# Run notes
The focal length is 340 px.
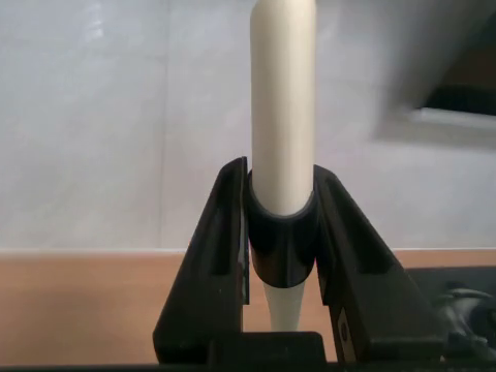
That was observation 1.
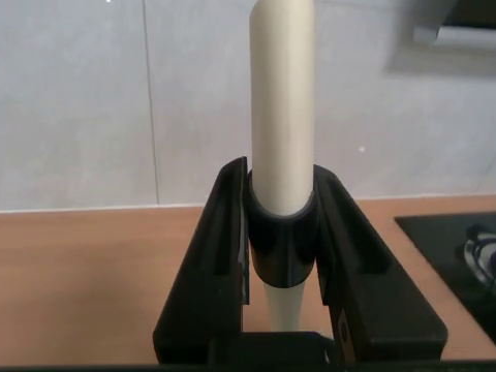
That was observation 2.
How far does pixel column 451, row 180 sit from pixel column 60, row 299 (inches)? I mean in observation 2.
roughly 34.7 inches
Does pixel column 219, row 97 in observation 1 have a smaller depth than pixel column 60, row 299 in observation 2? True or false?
false
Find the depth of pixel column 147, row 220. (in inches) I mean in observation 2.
roughly 25.9 inches
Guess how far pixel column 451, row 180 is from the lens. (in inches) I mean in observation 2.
roughly 32.7 inches
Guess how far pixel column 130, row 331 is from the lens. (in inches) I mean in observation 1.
roughly 21.2 inches
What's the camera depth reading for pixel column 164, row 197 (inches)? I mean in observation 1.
roughly 27.6 inches
